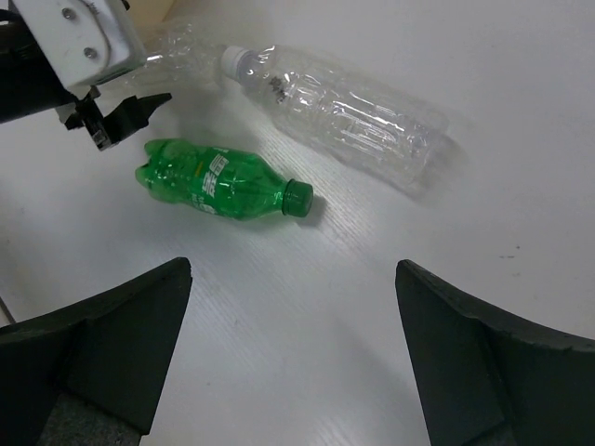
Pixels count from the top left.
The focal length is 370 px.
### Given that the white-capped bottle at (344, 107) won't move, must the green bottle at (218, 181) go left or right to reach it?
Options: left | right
right

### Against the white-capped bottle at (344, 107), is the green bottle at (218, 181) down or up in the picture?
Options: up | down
down

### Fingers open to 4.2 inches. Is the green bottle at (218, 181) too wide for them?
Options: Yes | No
No

